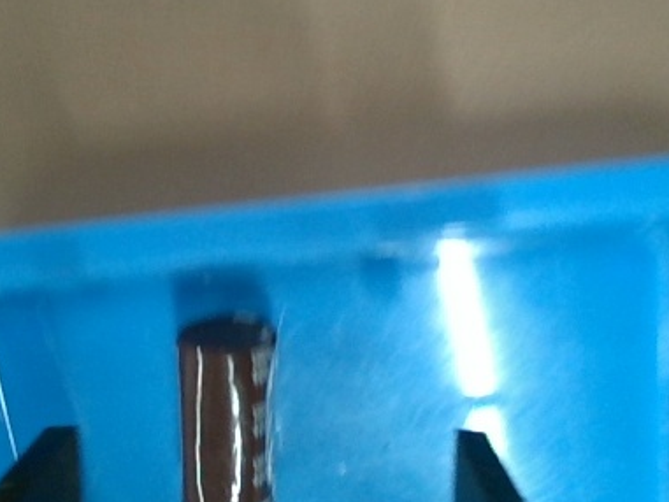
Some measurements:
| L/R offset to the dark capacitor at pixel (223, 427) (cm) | 1.3 to the left |
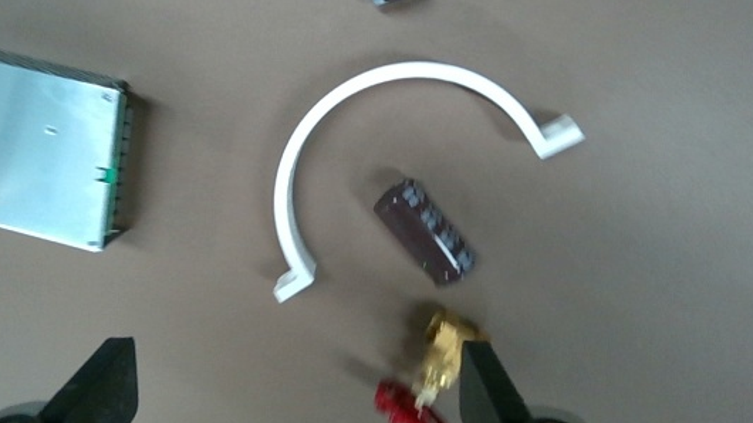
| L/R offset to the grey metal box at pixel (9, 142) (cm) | 17.4 to the left |
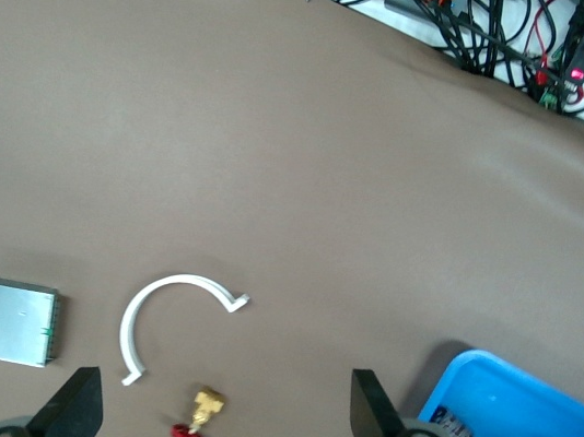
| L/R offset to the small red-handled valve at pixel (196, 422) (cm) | 6.4 to the left |
